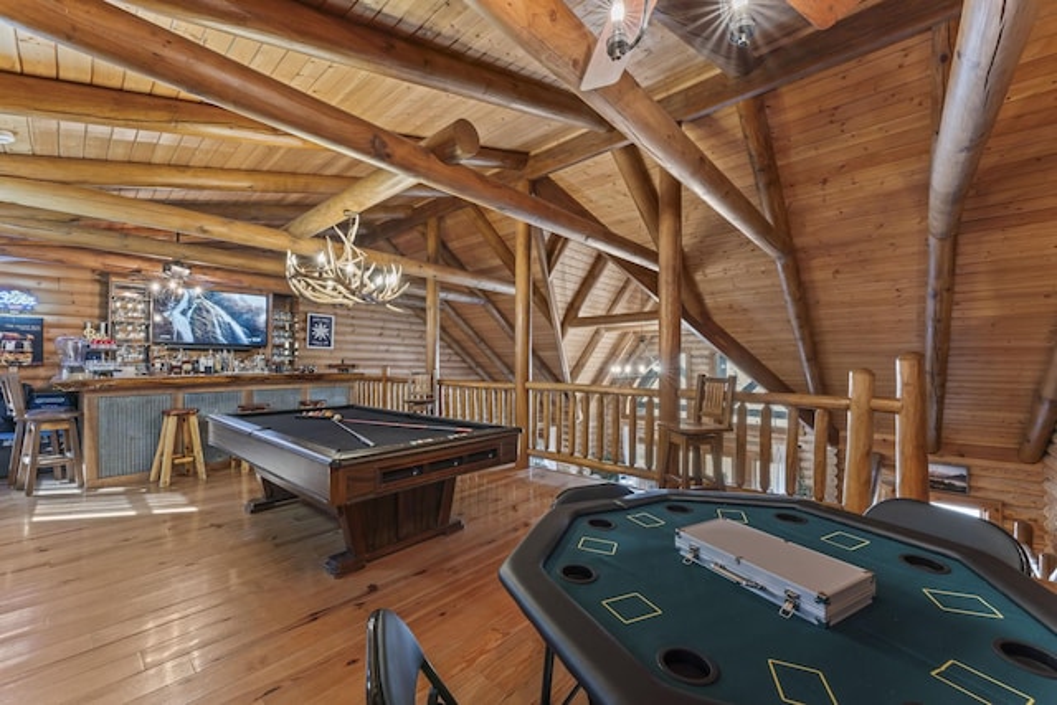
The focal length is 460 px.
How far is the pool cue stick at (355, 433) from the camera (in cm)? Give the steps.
Endpoints: (333, 416), (373, 447)
Actual span ≈ 34.8 cm
Span in pixels = sqrt((373 - 333)^2 + (447 - 416)^2) = 51 px
Distance = focal length * actual span / span in pixels = 460 * 34.8 / 51 = 313.9 cm
